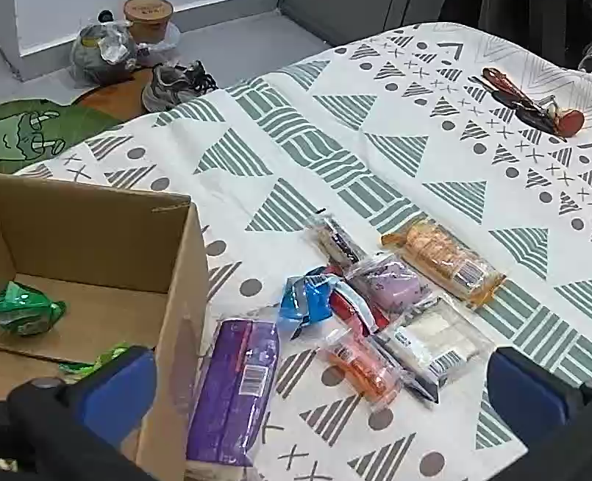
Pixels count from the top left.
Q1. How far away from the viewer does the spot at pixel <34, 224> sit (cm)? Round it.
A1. around 36 centimeters

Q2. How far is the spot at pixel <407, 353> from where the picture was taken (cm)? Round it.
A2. around 37 centimeters

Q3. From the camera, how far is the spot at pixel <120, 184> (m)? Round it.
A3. around 0.47 meters

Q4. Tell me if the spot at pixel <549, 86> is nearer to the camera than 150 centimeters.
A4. yes

